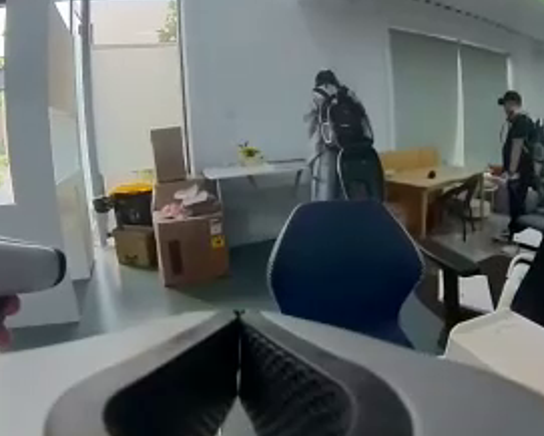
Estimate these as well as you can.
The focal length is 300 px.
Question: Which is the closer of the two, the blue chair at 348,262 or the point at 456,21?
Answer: the blue chair at 348,262

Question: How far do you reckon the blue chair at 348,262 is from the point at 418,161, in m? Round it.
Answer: approx 3.22 metres

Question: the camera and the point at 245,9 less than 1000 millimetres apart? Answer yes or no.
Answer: No.

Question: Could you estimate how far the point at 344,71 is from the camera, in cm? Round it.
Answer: 295 centimetres or so.

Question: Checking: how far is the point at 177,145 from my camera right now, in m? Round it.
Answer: The camera is 2.29 metres from the point at 177,145.

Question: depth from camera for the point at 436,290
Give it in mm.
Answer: About 1075 millimetres.

